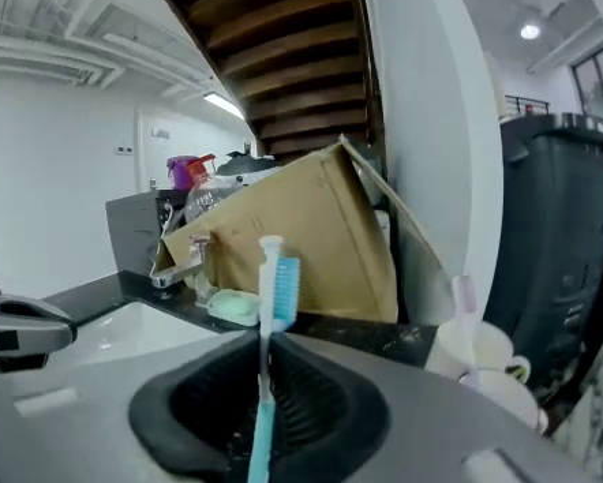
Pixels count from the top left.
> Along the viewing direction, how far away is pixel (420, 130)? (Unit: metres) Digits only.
0.820
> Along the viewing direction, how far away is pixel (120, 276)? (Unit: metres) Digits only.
0.556
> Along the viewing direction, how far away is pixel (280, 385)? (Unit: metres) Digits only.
0.098
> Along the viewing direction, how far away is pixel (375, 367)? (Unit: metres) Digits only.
0.074
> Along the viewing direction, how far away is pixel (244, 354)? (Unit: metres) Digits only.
0.090
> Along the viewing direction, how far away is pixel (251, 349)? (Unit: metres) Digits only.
0.096
